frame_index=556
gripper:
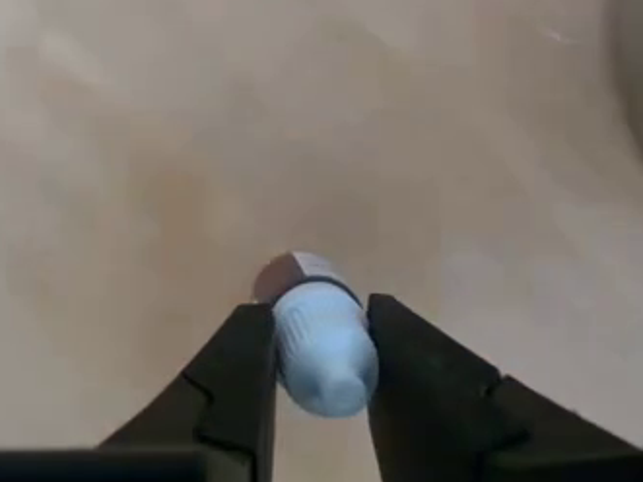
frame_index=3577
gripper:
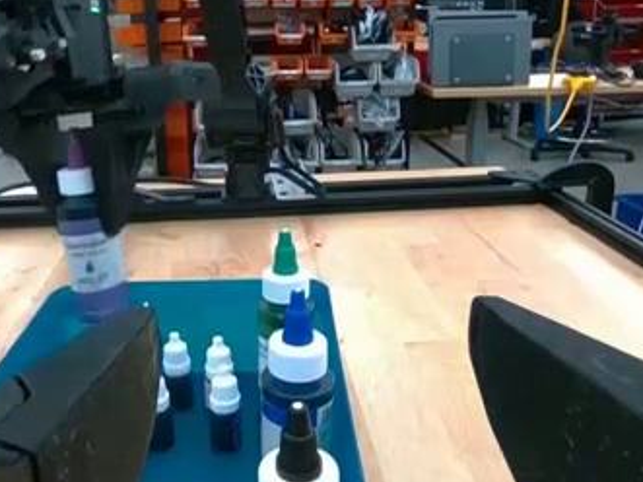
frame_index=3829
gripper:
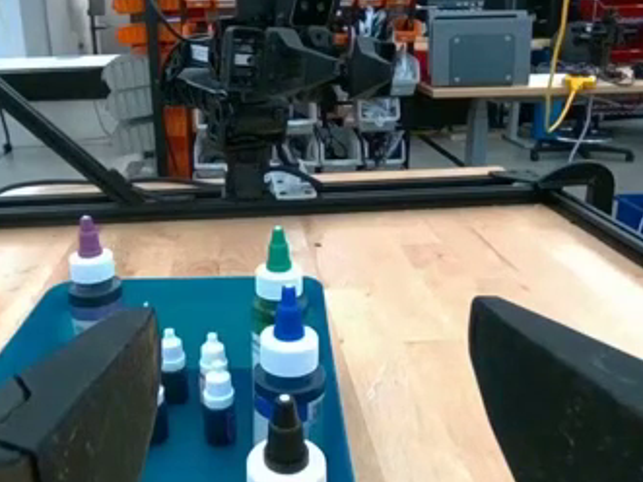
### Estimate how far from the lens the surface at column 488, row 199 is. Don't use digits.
thirty-two inches

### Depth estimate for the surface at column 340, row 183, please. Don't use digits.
thirty-three inches

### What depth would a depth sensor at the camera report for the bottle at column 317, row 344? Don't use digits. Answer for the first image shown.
four inches

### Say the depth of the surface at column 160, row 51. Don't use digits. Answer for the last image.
ninety-three inches

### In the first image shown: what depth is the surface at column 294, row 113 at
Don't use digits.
six inches

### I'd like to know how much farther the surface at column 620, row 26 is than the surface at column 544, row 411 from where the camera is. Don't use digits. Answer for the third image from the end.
three inches

